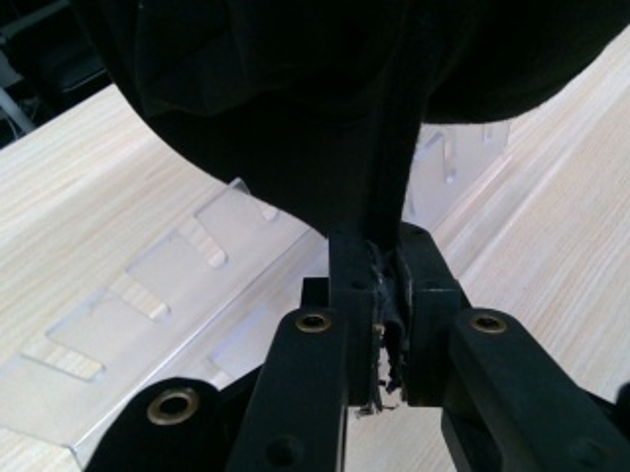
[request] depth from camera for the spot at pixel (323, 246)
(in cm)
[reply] approx. 26.3 cm
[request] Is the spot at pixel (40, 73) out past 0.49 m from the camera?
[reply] yes
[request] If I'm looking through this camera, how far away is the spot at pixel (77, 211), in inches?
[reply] approx. 13.3 in
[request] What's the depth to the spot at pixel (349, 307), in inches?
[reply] approx. 3.2 in
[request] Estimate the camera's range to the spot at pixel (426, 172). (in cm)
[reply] approx. 23.3 cm
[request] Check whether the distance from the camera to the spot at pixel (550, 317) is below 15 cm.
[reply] no
